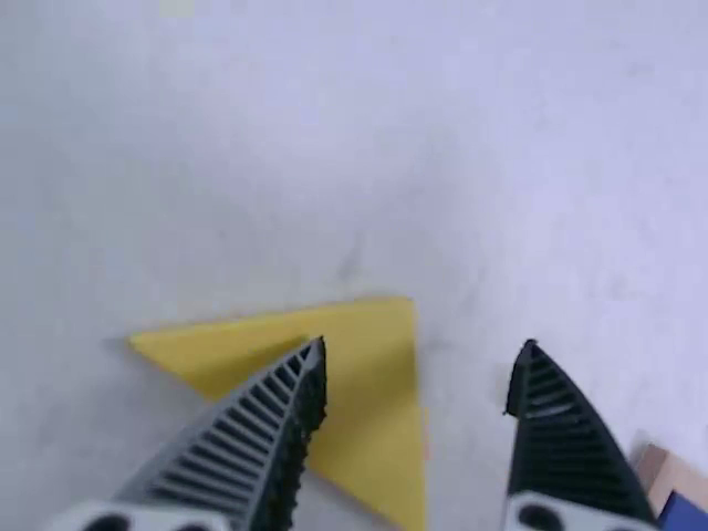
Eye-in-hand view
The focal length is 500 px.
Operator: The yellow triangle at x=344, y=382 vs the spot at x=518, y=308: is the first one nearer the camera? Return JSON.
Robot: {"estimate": true}
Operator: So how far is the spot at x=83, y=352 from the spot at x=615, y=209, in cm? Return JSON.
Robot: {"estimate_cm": 17.7}
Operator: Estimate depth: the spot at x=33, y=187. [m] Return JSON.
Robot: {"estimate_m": 0.119}
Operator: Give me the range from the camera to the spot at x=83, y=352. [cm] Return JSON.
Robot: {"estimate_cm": 12.2}
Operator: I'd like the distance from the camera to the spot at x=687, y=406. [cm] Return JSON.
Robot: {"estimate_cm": 19.3}
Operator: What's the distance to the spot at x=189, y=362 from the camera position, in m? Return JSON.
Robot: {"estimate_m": 0.131}
